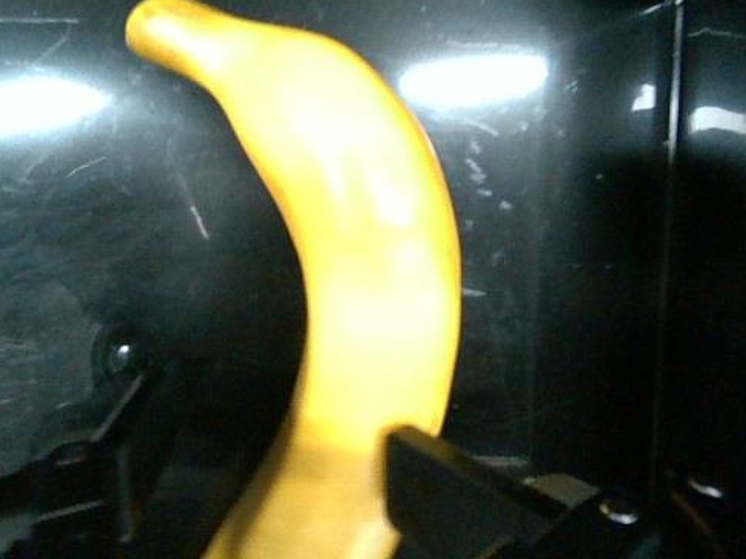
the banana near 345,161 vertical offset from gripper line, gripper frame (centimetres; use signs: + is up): 7.3
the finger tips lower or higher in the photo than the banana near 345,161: lower
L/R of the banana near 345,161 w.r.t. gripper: right
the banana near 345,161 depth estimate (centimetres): 11.6
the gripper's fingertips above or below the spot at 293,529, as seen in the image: above
